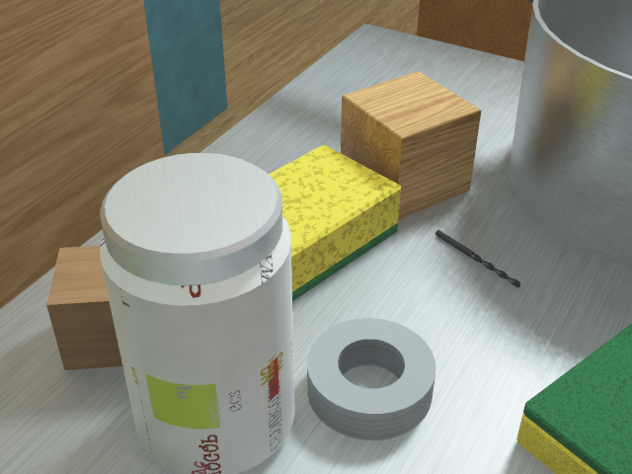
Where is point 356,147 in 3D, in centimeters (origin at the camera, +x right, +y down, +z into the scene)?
(2.6, -5.6, 51.9)

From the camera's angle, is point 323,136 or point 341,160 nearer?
point 341,160

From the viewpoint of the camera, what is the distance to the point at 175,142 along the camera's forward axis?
2.038 meters

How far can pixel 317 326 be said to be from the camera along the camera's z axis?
43.9cm

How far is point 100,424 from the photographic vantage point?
1.273ft

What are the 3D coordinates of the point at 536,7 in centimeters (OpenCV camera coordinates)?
(13.0, -13.5, 48.4)

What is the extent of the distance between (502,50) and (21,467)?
0.654 metres

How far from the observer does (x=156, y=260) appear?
0.939 ft

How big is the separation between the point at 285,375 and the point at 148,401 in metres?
0.058

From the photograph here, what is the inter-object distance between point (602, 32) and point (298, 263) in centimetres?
29.5

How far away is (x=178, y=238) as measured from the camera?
0.958ft

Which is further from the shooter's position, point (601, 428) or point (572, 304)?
point (572, 304)

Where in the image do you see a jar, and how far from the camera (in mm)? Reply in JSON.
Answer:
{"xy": [202, 309], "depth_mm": 296}

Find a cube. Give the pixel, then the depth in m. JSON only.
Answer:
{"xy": [413, 137], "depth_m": 0.478}

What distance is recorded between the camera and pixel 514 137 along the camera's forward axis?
1.759 ft

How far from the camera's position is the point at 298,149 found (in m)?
0.576

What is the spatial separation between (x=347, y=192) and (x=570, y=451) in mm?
193

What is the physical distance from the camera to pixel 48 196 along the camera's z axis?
0.848 metres

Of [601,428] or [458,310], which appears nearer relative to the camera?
[601,428]
